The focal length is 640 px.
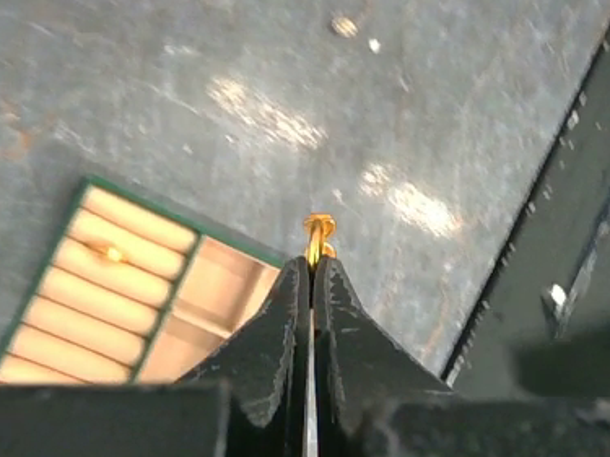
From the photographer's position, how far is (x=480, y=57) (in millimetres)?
426

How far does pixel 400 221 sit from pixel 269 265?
3.88 inches

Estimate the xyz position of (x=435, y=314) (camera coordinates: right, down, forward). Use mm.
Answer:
(87, 57, 429)

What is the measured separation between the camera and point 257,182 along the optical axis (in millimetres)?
384

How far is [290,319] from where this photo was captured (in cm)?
10.3

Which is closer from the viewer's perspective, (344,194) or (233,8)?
(233,8)

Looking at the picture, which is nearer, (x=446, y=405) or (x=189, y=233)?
(x=446, y=405)

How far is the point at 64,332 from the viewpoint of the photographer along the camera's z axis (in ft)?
1.109

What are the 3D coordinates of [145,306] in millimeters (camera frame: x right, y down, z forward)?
(-86, 42, 349)

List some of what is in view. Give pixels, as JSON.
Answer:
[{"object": "small gold ring", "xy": [319, 233]}, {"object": "green ring tray", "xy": [77, 208]}]

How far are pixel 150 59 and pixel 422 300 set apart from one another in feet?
0.751

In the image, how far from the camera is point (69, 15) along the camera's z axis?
1.127 feet

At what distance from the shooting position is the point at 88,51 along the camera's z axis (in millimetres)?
348

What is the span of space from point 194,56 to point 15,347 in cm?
18.4

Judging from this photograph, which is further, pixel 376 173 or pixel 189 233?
pixel 376 173

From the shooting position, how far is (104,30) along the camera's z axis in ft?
1.148

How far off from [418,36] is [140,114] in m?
0.186

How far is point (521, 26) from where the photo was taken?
0.435m
